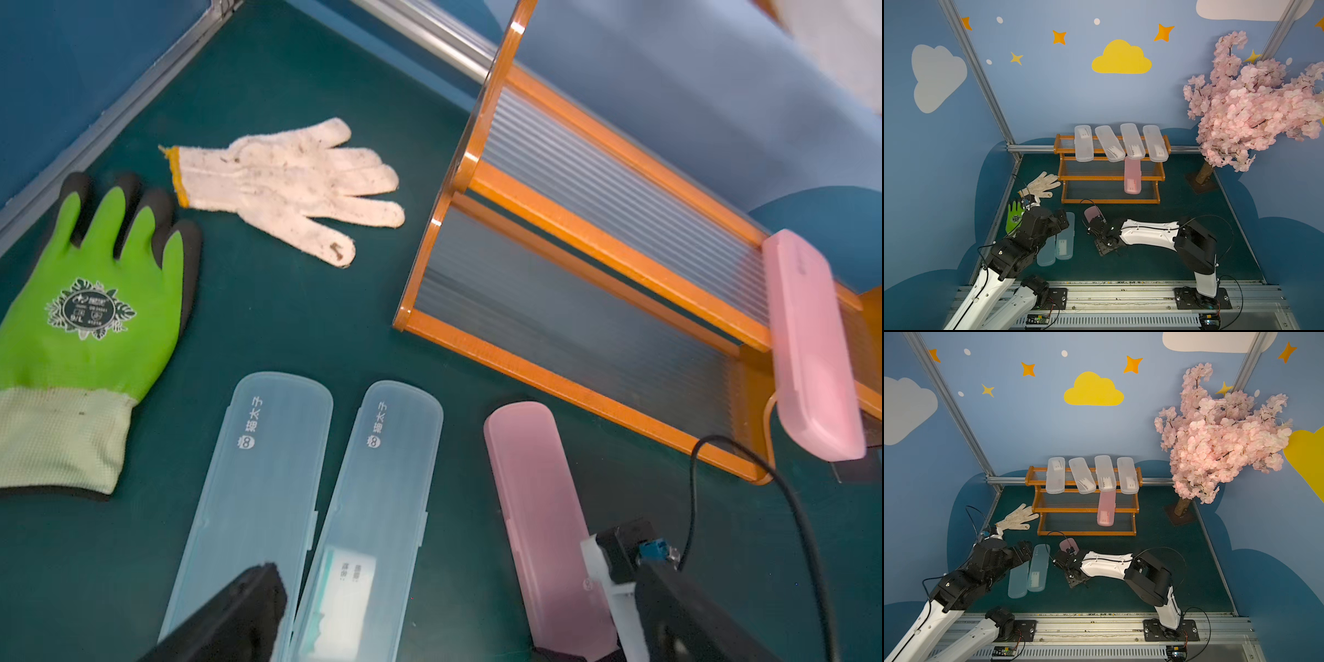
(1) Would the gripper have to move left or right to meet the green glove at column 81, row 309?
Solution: Left
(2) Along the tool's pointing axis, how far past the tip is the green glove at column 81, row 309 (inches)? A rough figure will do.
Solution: 7 inches
